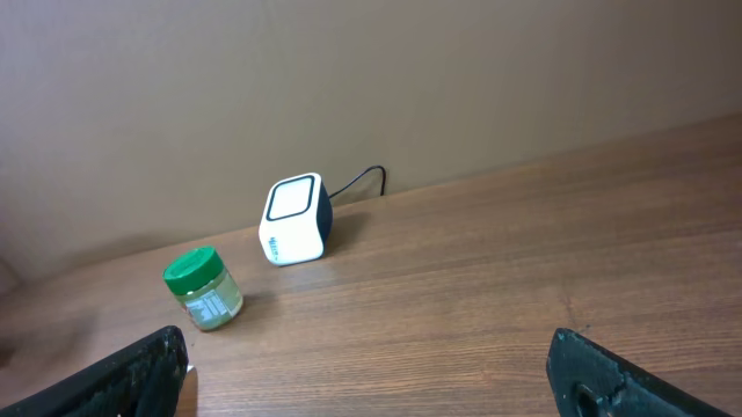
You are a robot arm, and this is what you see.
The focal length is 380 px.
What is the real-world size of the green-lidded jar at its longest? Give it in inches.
3.9 in
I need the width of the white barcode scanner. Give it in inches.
4.2 in
